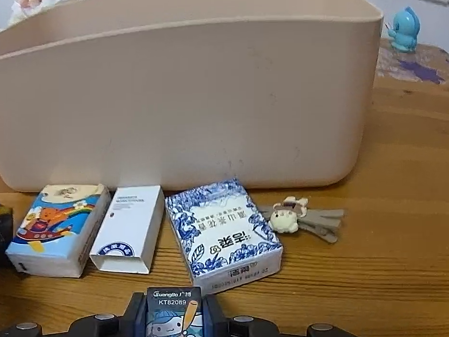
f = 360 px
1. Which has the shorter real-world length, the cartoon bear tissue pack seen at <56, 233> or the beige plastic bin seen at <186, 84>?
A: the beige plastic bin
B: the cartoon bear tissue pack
B
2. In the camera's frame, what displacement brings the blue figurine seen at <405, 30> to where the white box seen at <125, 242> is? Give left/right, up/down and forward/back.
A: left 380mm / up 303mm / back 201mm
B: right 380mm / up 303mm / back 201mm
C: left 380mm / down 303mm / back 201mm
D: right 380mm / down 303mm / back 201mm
C
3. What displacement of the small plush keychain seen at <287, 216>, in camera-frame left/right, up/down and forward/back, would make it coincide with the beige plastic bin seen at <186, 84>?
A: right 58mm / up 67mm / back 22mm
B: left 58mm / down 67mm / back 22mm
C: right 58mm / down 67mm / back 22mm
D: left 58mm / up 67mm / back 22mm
D
